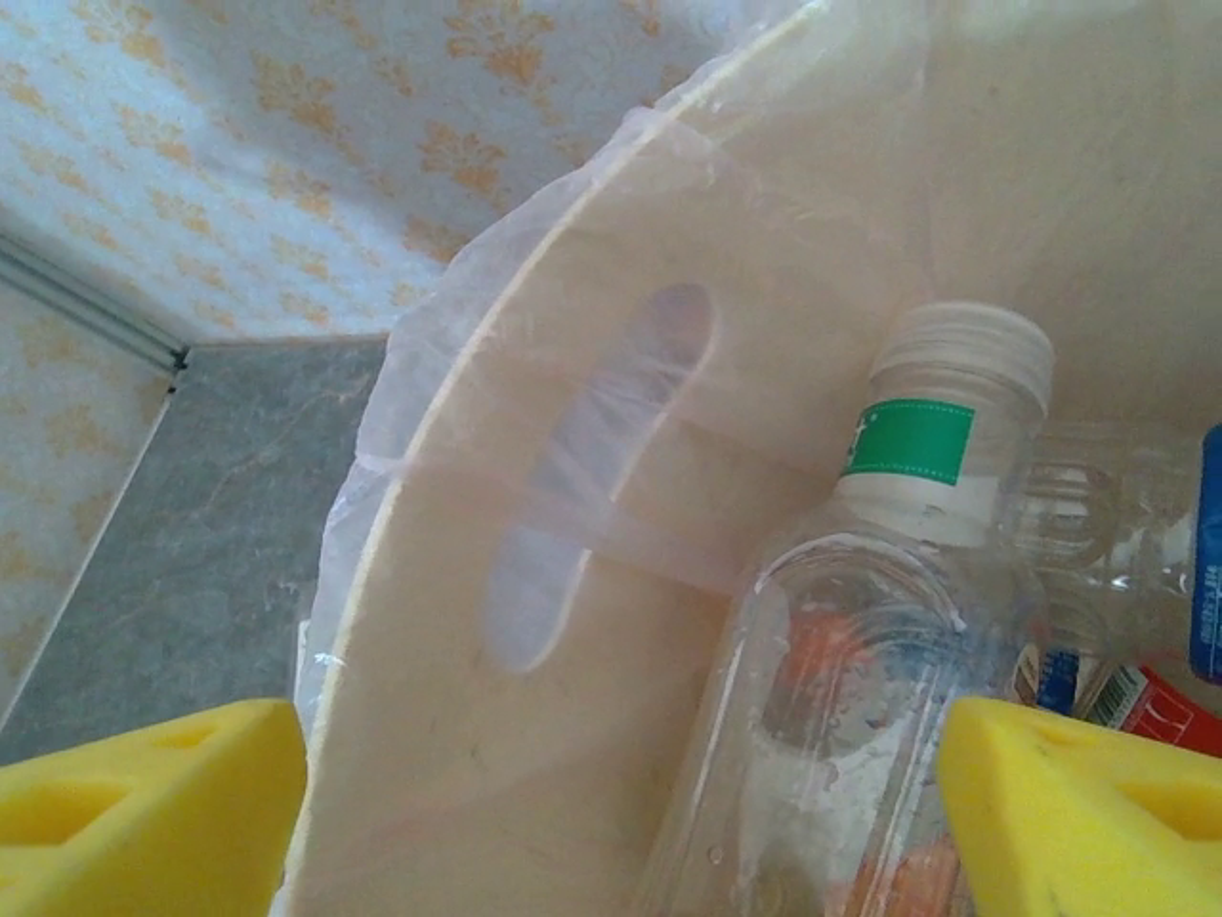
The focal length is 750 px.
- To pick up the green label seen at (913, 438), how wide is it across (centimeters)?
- approx. 2 centimeters
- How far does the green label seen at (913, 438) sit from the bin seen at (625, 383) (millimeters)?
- approx. 66 millimeters
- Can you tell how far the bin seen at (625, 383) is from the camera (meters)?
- approx. 0.15 meters
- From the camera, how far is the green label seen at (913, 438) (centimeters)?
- approx. 16 centimeters
